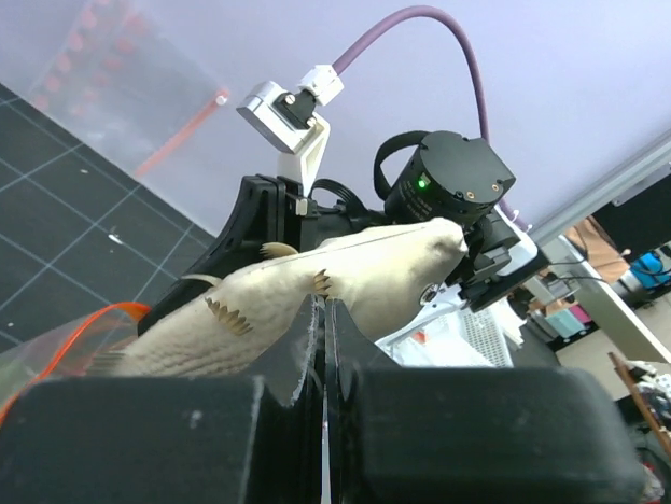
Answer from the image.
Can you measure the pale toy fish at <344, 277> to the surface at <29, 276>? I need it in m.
0.506
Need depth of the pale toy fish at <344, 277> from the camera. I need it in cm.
15.9
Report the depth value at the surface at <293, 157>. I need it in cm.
26.4
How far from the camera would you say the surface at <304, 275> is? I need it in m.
0.158
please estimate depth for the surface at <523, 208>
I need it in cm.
75.9
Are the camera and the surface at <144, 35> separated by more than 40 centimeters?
yes
